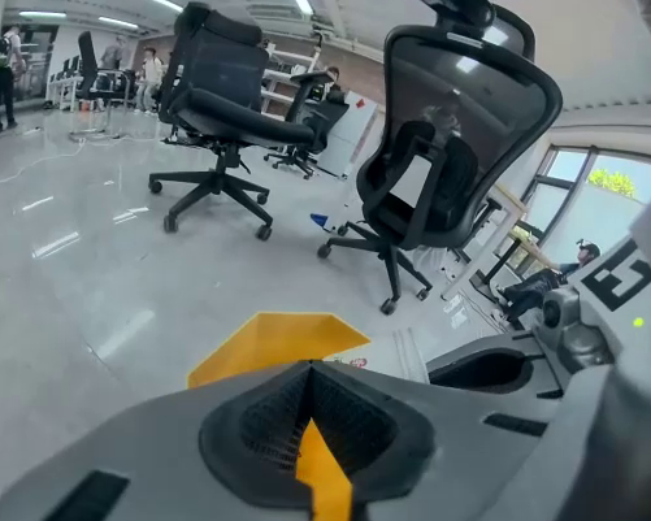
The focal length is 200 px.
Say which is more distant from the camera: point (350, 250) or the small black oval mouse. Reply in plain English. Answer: There isn't a small black oval mouse in this view.
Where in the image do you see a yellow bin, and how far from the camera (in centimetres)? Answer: (264, 341), 21.6cm
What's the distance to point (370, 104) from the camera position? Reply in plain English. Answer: It's roughly 304.7cm from the lens.
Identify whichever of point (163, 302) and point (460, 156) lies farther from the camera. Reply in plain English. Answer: Point (460, 156) is further away.
